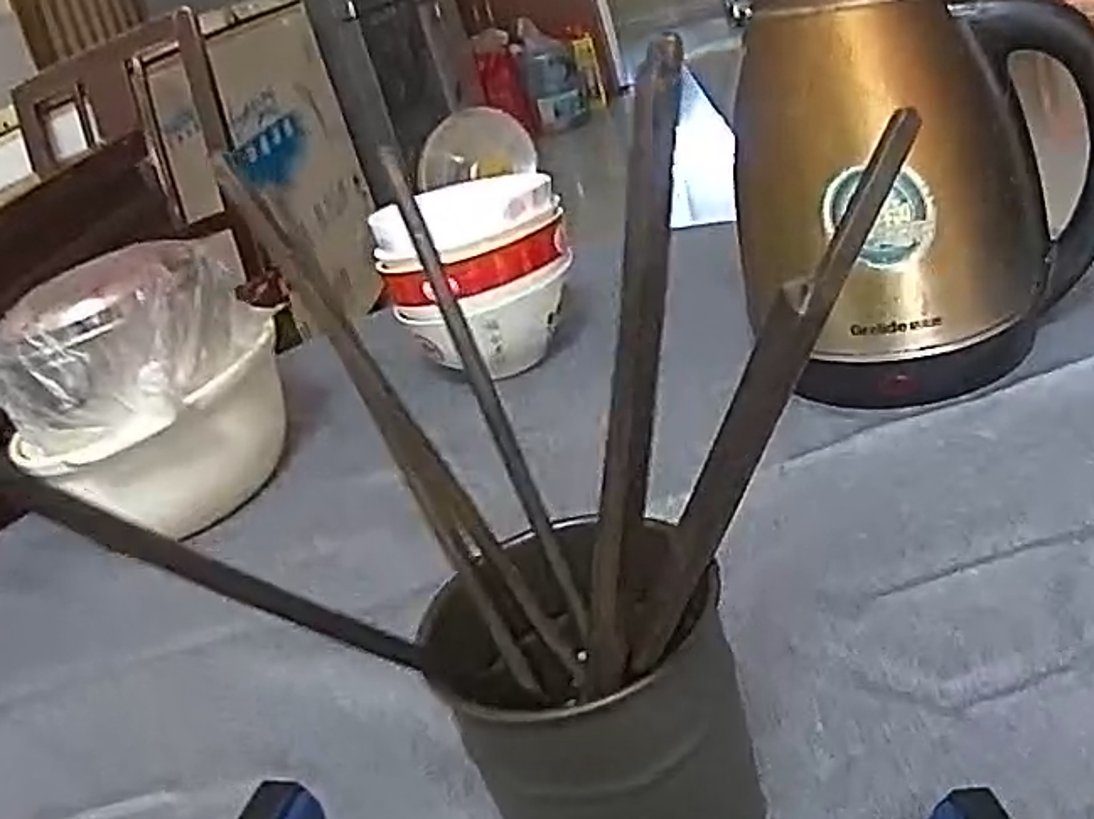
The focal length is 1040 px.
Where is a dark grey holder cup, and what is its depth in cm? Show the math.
Location: (629, 802)
Edges: (480, 773), (746, 719)
Apparent size = √((746 - 480)² + (773 - 719)²) = 271 px
Actual size ≈ 7.3 cm
Depth = focal length × actual size / apparent size = 1040 × 7.3 / 271 = 28.0 cm
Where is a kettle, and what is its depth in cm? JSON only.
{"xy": [956, 277], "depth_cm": 46.7}
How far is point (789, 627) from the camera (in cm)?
39.3
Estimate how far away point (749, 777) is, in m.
0.293
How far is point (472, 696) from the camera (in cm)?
27.0
